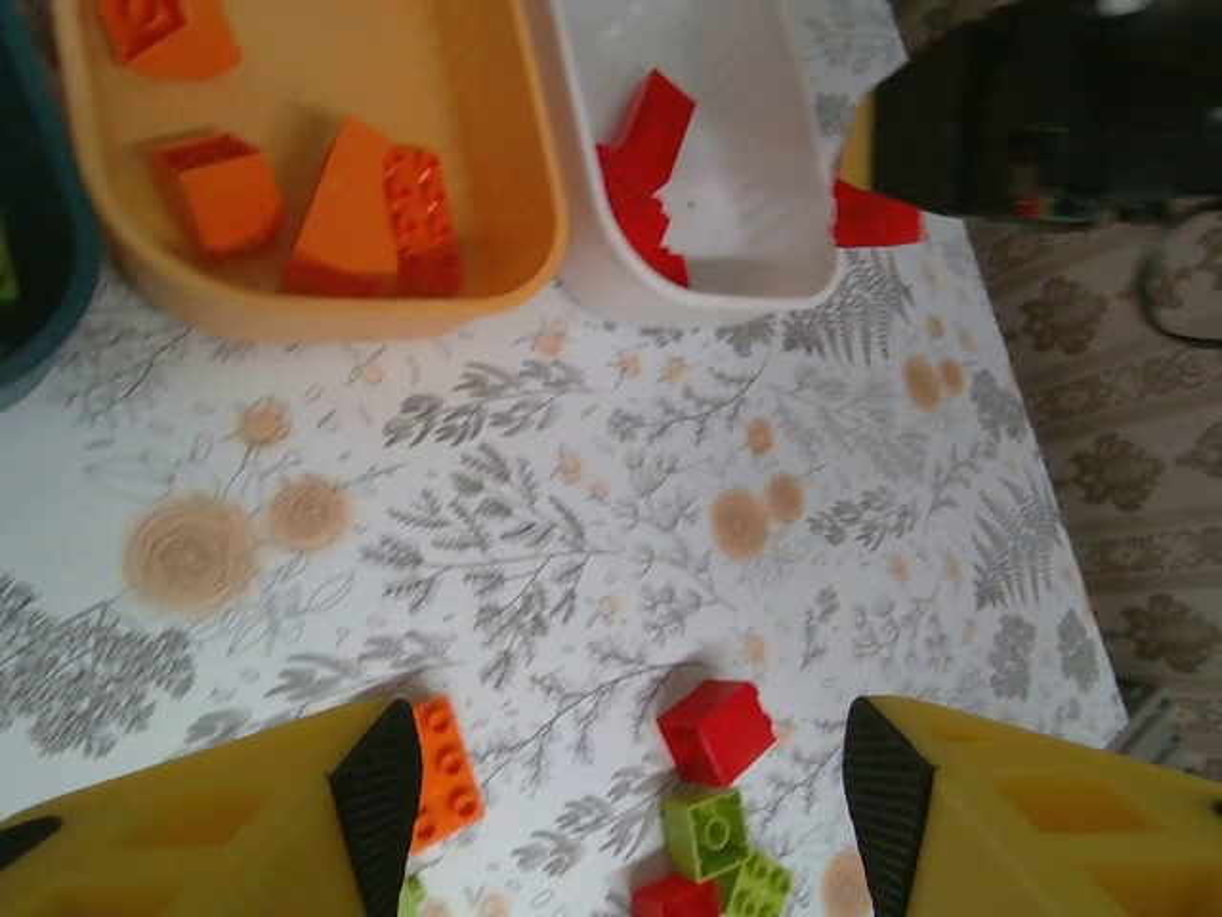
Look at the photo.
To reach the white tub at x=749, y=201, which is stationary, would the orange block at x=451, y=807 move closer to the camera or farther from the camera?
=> Farther
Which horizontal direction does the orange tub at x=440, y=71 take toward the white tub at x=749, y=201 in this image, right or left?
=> Right
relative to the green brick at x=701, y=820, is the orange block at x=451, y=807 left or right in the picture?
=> Left
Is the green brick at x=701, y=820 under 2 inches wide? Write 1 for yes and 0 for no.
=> 1
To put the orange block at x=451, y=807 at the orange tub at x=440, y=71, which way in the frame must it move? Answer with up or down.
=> Up
